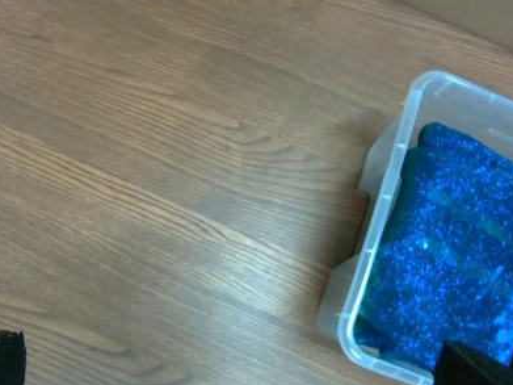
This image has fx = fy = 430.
**Question:** Distance, please: fingertips to the sparkly blue cloth located at (451, 270).
**Answer:** 332 millimeters

